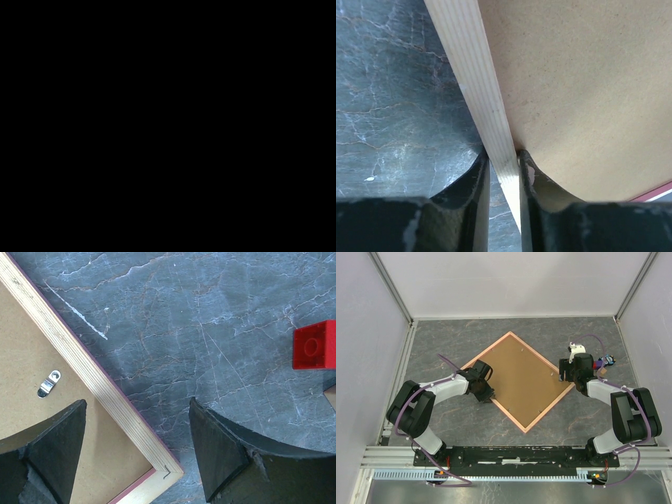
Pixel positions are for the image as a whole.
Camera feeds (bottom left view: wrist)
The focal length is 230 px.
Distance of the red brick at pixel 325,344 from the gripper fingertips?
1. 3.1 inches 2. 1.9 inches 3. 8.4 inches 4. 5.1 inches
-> 4
